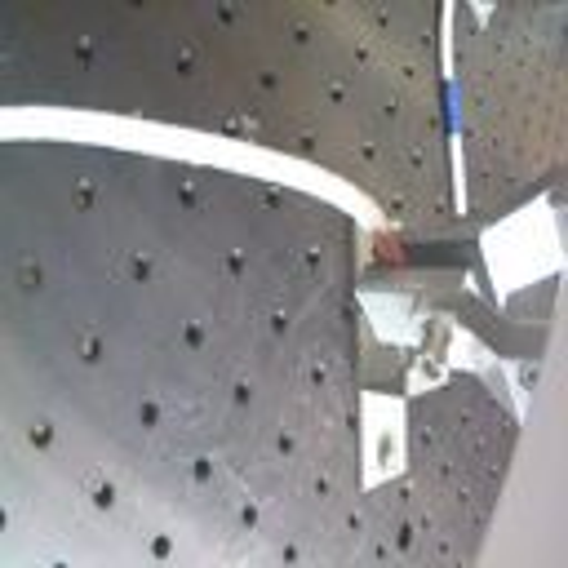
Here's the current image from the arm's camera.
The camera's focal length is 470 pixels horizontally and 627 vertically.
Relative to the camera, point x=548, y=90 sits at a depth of 35.9 cm.
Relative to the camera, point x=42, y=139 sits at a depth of 13.3 cm.
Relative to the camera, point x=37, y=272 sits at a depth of 13.5 cm.
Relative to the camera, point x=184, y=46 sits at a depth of 16.2 cm.
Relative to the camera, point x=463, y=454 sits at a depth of 26.1 cm.
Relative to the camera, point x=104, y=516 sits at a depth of 14.2 cm.
